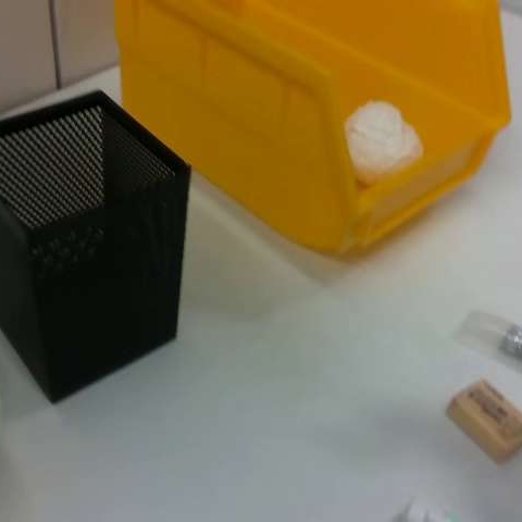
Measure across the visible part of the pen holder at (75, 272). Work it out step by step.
Actual span: about 12.3 cm
Edge pixels: (50, 107), (126, 363)
Span in the image = sqrt((126 - 50)^2 + (363 - 107)^2) = 267 px
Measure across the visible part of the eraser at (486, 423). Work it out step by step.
Actual span: about 2.3 cm
Edge pixels: (472, 439), (508, 401)
Span in the image = sqrt((508 - 472)^2 + (439 - 401)^2) = 52 px
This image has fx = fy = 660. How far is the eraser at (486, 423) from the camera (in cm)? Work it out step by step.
Distance = focal length * actual span / span in the image = 660 * 2.3 / 52 = 29.2 cm
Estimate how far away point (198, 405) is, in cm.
30.7
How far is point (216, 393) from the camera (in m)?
0.312
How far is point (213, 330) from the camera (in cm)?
33.9
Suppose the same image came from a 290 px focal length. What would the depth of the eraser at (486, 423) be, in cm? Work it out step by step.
Distance = focal length * actual span / span in the image = 290 * 2.3 / 52 = 12.8 cm
